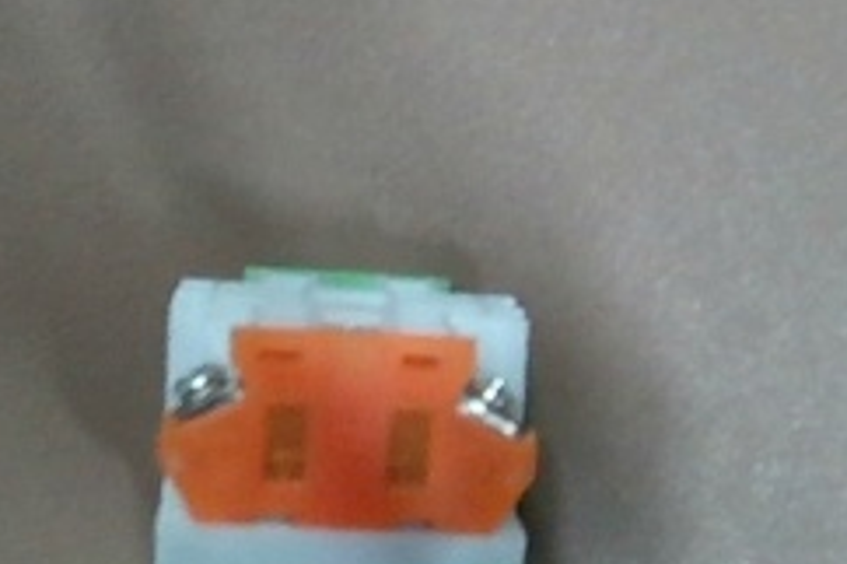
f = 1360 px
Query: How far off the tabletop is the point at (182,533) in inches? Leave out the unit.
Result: 1.2
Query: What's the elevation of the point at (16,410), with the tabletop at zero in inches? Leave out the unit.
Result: 0.0
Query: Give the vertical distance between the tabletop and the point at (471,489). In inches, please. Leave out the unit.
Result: 1.2
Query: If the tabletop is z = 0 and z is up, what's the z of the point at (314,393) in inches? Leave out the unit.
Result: 1.1
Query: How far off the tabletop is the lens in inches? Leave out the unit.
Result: 6.1
